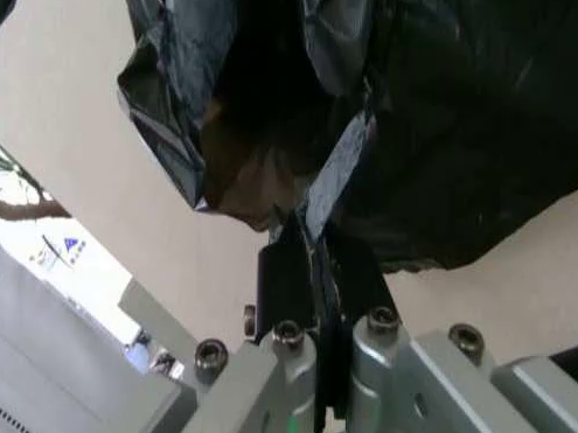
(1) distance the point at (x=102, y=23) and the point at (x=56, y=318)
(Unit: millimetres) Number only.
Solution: 1029
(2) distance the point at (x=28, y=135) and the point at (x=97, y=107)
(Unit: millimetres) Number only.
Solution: 175
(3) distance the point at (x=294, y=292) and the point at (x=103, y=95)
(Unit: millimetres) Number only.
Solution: 509
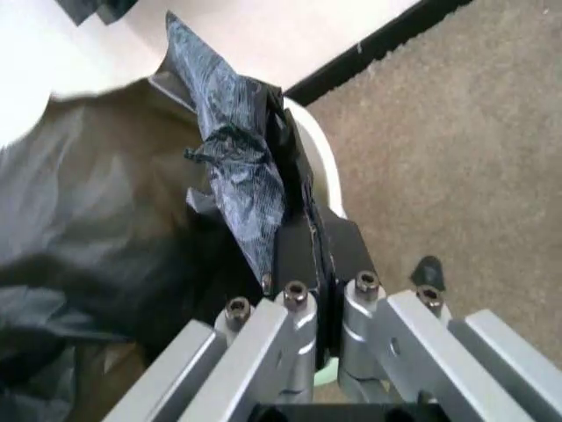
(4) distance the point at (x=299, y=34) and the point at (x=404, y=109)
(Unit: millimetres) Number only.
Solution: 227
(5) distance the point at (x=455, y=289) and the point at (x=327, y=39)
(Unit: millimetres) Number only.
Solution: 402
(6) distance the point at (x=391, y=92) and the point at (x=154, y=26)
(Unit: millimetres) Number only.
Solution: 452
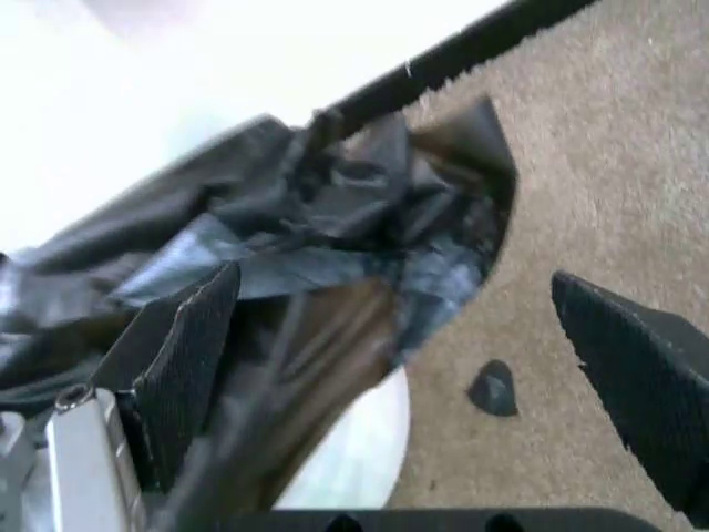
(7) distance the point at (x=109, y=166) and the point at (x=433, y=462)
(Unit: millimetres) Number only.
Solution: 598
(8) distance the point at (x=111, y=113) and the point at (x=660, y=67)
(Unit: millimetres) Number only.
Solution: 717
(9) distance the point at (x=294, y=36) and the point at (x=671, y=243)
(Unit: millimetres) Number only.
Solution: 461
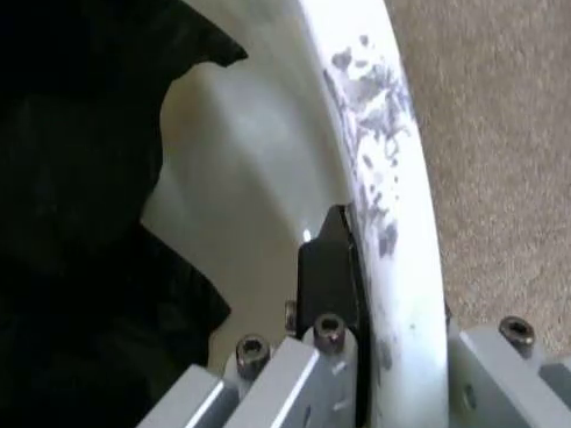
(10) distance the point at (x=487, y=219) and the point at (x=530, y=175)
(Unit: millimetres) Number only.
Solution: 45
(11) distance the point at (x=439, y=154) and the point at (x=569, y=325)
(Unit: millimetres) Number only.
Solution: 149
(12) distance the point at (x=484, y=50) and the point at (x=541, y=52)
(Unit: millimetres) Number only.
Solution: 47
